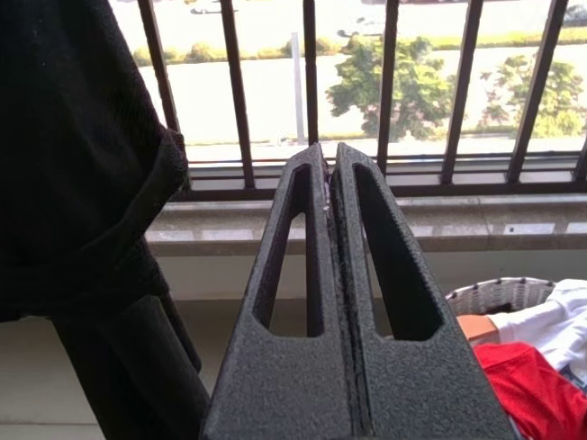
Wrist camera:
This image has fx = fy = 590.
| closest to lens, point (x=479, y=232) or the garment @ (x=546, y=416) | the garment @ (x=546, y=416) |
